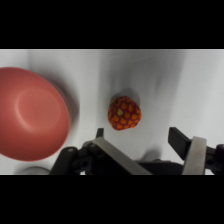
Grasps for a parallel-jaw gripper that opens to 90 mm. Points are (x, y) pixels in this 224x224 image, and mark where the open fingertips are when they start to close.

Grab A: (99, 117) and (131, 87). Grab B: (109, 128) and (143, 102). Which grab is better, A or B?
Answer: B

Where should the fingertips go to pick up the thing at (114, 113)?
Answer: [[102, 118], [143, 105]]

